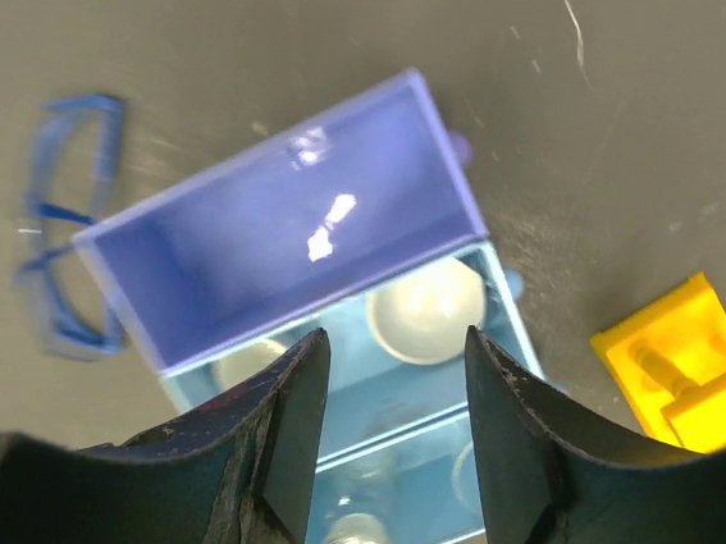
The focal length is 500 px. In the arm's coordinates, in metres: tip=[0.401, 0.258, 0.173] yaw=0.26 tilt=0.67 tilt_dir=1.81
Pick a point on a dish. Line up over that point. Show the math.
Dish: pixel (429, 309)
Going straight down, the gripper lands at: (396, 282)
Error right in the picture ≈ 0.019 m
Error up in the picture ≈ -0.027 m
Picture right, in the arm's axes = (cos(yaw), sin(yaw)) = (cos(0.26), sin(0.26)) = (0.966, 0.257)
Picture up, in the arm's axes = (-sin(yaw), cos(yaw)) = (-0.257, 0.966)
Move = error right · picture right + error up · picture up = 0.019 · (0.966, 0.257) + (-0.027) · (-0.257, 0.966) = (0.025, -0.021) m
Goal = tip + move = (0.401, 0.258) + (0.025, -0.021) = (0.426, 0.237) m
Distance to move = √(0.025² + (-0.021)²) = 0.033 m
Lined up already (within 0.02 m)? 0.033 ≥ 0.02, so no
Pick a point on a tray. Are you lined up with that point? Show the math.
Tray: pixel (282, 231)
Going straight down, the gripper lands at: (396, 282)
Error right in the picture ≈ -0.066 m
Error up in the picture ≈ 0.015 m
Picture right, in the arm's axes = (cos(yaw), sin(yaw)) = (cos(0.26), sin(0.26)) = (0.966, 0.257)
Picture up, in the arm's axes = (-sin(yaw), cos(yaw)) = (-0.257, 0.966)
Move = error right · picture right + error up · picture up = -0.066 · (0.966, 0.257) + 0.015 · (-0.257, 0.966) = (-0.068, -0.002) m
Goal = tip + move = (0.401, 0.258) + (-0.068, -0.002) = (0.333, 0.256) m
Distance to move = √((-0.068)² + (-0.002)²) = 0.068 m
Lined up (within 0.02 m)? 0.068 ≥ 0.02, so no
